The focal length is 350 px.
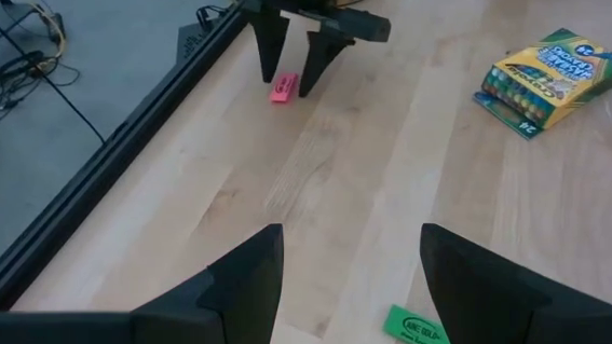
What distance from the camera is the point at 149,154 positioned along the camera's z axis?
1.234ft

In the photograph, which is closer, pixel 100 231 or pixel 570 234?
pixel 570 234

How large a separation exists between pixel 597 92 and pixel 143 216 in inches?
17.21

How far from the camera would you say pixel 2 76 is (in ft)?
7.05

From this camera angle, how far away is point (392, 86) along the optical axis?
373 mm

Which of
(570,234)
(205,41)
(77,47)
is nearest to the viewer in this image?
(570,234)

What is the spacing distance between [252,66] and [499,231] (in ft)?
1.07

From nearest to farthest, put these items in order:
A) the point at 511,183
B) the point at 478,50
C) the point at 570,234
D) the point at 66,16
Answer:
the point at 570,234 < the point at 511,183 < the point at 478,50 < the point at 66,16

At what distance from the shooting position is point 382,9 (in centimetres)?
46.2

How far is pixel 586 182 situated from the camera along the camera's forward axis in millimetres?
270

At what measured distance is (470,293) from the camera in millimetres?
76

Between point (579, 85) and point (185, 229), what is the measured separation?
37.2cm

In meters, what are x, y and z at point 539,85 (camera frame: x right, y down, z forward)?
(0.208, -0.077, 0.302)

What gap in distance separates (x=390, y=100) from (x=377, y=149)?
66 mm

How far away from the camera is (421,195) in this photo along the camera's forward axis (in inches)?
11.44

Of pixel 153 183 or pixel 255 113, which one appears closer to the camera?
pixel 153 183

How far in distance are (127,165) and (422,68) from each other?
1.088 feet

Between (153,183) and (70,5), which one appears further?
(70,5)

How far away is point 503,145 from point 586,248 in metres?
0.11

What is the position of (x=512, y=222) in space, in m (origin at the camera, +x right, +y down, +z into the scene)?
(0.160, 0.039, 0.263)

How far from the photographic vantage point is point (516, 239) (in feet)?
0.83

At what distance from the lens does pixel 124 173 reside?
36.6 cm

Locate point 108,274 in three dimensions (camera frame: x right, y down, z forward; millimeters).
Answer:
(-167, 87, 300)
